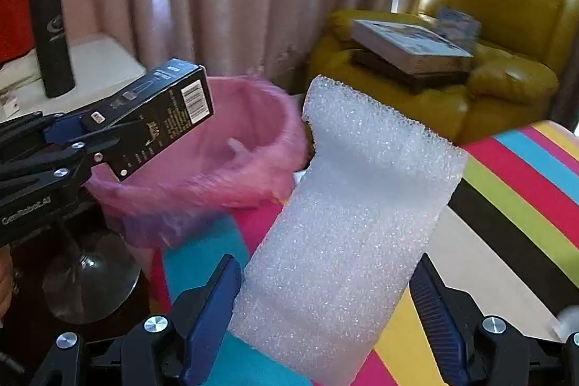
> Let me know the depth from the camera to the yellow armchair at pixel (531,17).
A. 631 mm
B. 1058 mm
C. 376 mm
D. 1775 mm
B.
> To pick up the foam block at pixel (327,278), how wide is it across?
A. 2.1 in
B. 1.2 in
A.
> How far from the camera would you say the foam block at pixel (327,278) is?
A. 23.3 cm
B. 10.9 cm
B.
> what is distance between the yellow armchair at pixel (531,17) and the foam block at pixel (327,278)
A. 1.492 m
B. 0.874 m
A.
